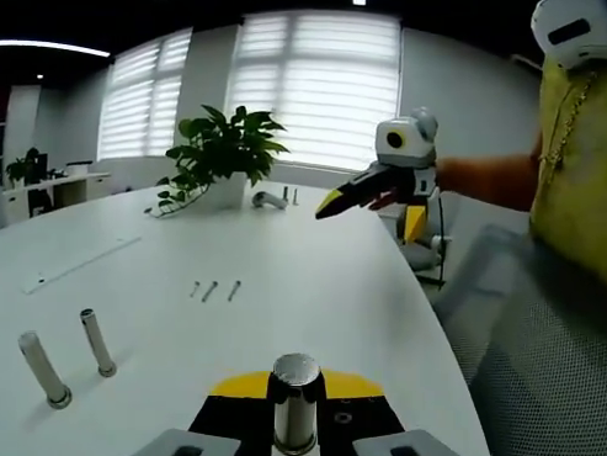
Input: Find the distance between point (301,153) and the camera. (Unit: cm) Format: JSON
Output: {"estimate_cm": 242.4}
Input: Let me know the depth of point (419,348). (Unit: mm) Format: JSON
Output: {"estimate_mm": 256}
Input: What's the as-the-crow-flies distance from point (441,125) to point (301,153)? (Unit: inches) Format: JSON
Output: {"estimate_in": 54.0}
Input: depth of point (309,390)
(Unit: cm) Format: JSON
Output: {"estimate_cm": 9.3}
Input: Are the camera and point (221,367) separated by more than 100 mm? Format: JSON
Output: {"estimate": true}
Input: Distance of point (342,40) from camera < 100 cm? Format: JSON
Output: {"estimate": false}
